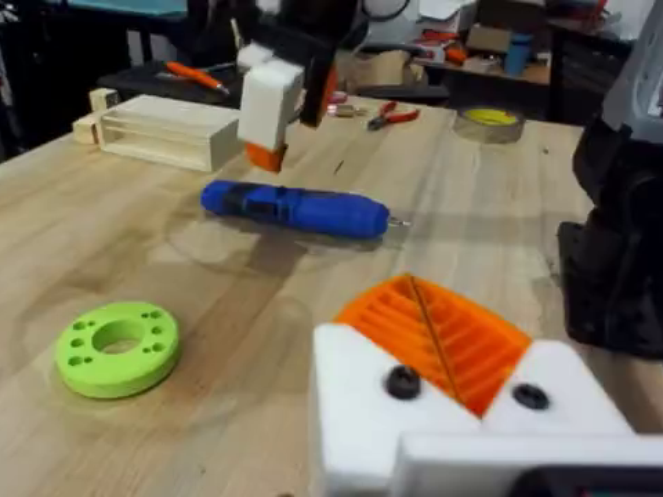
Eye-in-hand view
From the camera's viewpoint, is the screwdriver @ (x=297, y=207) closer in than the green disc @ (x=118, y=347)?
no

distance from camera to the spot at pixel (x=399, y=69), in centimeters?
about 166.2 centimeters

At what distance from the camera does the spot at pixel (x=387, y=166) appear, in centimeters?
about 70.9 centimeters

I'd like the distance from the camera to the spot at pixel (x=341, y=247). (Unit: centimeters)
about 52.4 centimeters

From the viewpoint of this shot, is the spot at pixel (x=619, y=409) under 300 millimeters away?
no

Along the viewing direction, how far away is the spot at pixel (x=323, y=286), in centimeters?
about 46.7 centimeters

